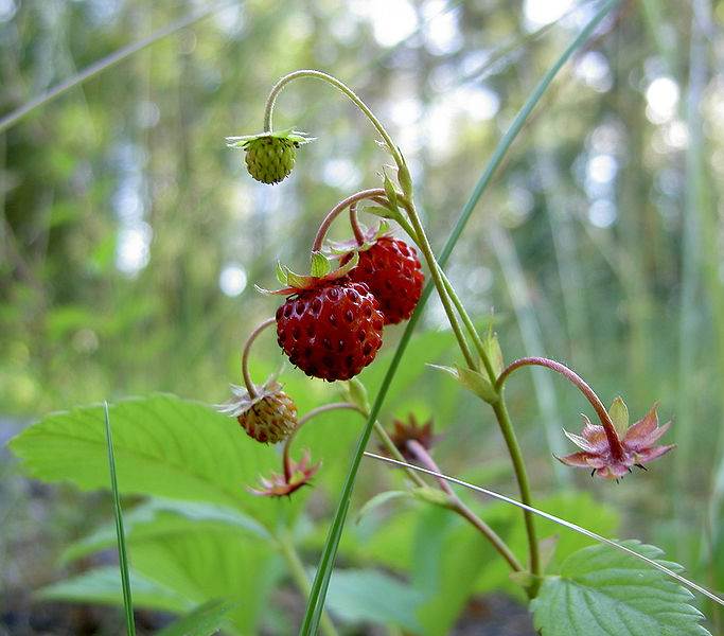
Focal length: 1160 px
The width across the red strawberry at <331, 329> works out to 12 mm.
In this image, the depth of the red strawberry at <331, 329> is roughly 130 mm.
